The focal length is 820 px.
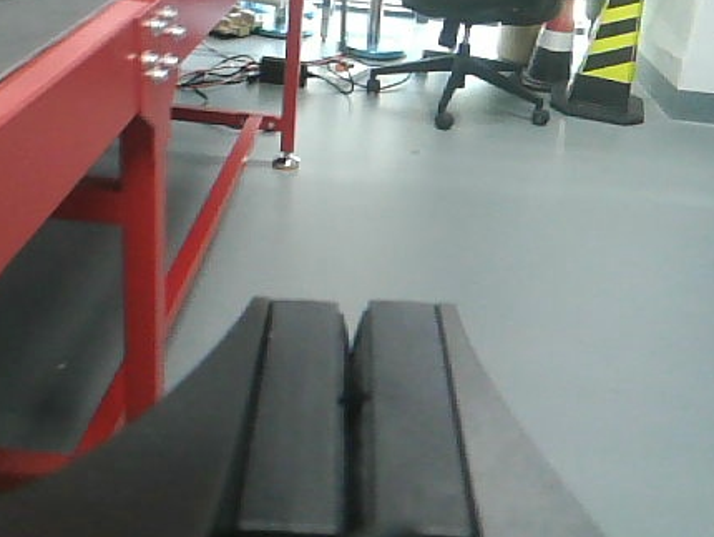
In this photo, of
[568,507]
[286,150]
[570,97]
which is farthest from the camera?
[570,97]

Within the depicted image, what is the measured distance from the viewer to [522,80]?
312.1 cm

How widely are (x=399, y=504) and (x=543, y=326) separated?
1.712 meters

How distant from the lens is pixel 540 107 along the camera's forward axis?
2787 millimetres

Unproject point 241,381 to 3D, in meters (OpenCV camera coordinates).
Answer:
(-0.014, 0.014, 0.103)

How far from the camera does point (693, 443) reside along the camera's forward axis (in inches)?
58.67

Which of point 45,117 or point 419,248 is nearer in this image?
point 45,117

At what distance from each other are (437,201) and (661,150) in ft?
2.996

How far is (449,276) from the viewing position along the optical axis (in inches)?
74.09

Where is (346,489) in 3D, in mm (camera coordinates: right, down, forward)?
(-1, 23, 88)

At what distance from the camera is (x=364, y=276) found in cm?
185.1

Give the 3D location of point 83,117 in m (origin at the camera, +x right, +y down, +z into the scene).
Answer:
(-0.211, -0.117, 0.621)

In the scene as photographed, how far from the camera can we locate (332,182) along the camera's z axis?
2.267 m

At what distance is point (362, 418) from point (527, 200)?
87.83 inches

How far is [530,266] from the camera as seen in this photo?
77.11 inches

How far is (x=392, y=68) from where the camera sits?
114.36 inches

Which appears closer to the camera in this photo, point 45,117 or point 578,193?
point 45,117

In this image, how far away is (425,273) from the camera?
1888mm

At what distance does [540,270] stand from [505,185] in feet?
1.496

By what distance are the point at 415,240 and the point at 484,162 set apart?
0.570 m

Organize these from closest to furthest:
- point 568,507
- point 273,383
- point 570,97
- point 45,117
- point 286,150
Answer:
point 568,507 → point 273,383 → point 45,117 → point 286,150 → point 570,97

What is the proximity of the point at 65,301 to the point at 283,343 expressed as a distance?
1.672 metres

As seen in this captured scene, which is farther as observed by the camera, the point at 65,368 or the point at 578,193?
the point at 578,193
